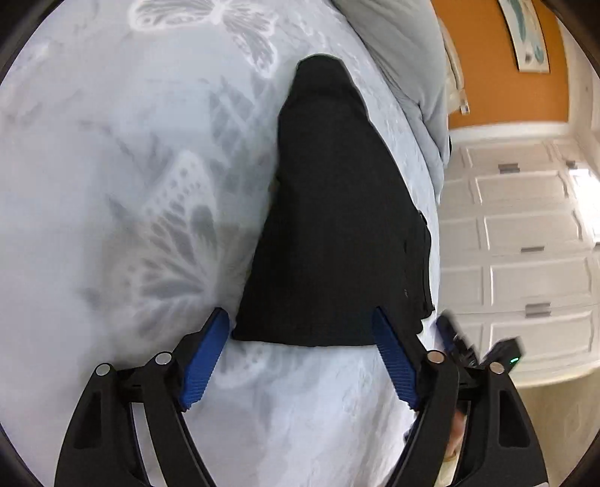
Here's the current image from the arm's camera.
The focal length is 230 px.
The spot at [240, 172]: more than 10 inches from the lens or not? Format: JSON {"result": false}
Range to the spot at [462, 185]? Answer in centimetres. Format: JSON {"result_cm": 158.5}
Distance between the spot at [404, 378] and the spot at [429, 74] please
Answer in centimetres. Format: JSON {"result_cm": 83.0}
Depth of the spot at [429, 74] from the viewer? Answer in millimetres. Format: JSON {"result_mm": 492}
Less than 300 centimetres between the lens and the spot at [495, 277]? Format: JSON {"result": true}
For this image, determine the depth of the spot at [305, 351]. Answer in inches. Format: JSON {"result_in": 6.4}
